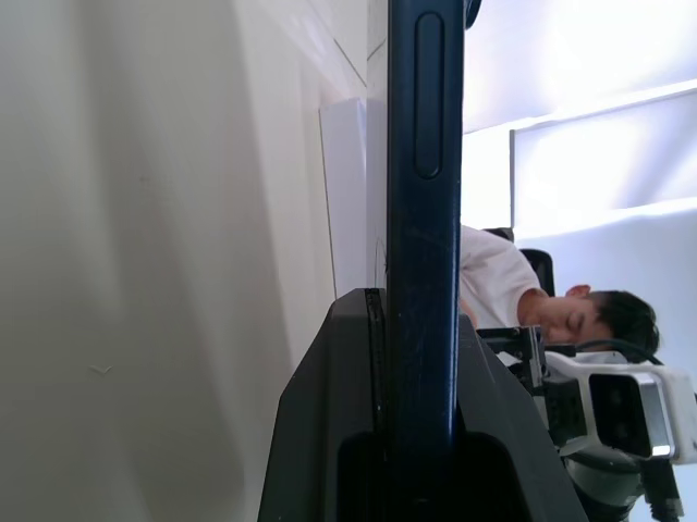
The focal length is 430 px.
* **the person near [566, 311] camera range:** 900 millimetres
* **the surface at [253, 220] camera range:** 167 millimetres
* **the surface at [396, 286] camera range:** 59 millimetres
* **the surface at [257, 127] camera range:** 182 millimetres
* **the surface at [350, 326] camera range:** 76 millimetres
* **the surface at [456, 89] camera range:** 60 millimetres
